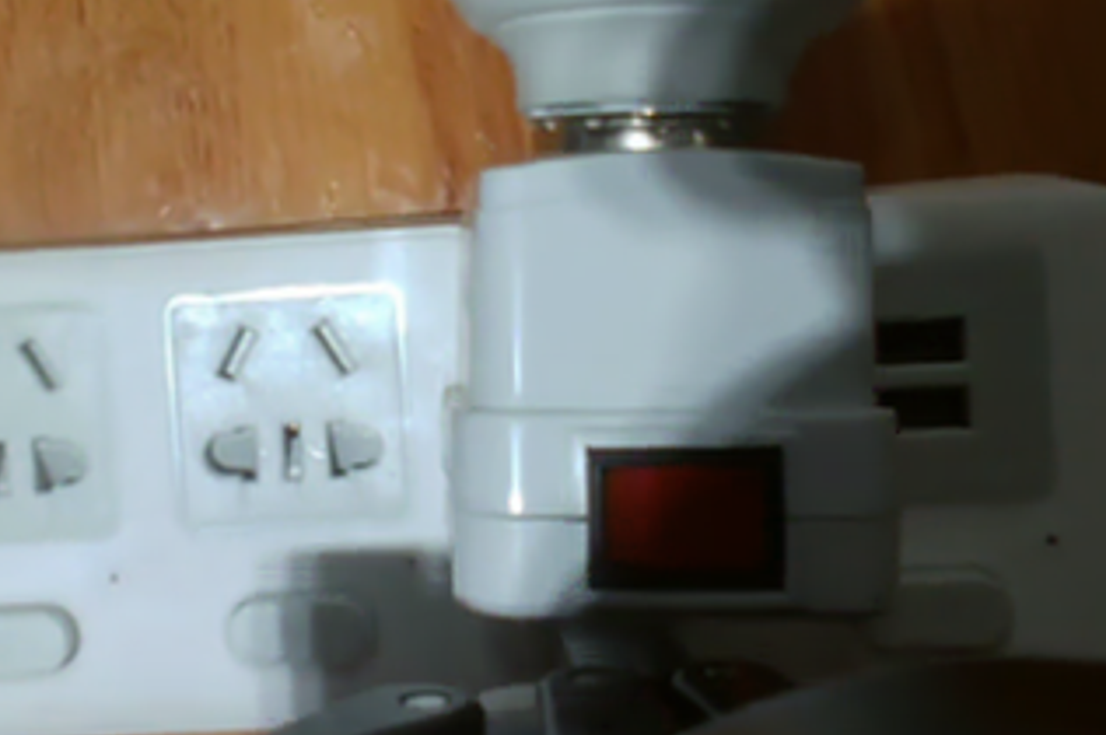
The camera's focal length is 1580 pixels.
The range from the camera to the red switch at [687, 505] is 15cm.
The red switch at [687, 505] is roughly 2cm across.
